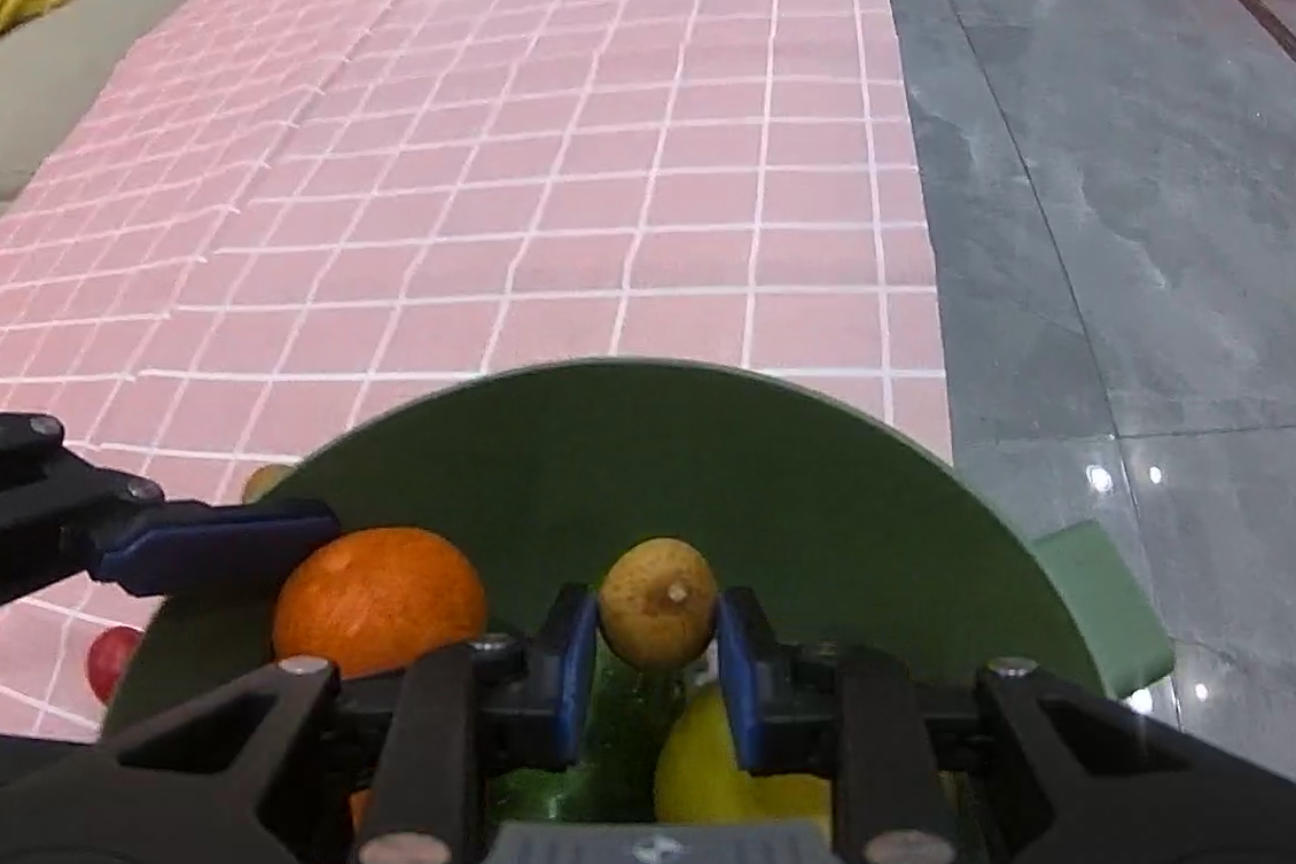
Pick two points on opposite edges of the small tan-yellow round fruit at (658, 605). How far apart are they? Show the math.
Physical size ≈ 2.2 cm
Edge pixels: (655, 537), (662, 670)
Size in the image = √((662 − 655)² + (670 − 537)²) = 133 px
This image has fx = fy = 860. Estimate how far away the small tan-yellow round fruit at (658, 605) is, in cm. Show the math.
Depth = focal length × physical size / size in the image = 860 × 2.2 / 133 = 14.2 cm
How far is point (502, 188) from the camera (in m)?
0.377
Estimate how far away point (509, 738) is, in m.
0.090
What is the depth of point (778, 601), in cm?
20.4
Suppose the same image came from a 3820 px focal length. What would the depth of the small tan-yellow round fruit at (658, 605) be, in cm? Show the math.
Depth = focal length × physical size / size in the image = 3820 × 2.2 / 133 = 63.2 cm
